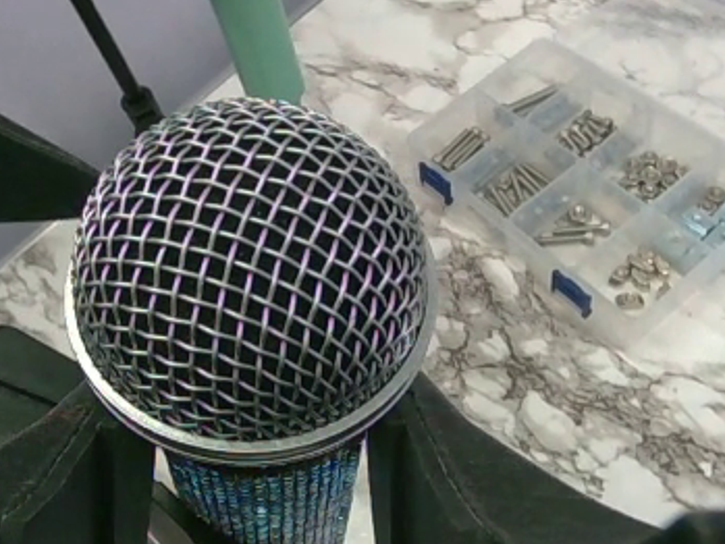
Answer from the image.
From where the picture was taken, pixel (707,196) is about 20.8 inches away.
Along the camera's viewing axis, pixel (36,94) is 23.8 inches out.
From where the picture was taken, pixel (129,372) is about 3.8 inches away.
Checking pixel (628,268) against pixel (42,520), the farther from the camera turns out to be pixel (628,268).
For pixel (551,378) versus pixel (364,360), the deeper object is pixel (551,378).
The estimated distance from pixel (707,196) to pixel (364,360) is 19.0 inches.
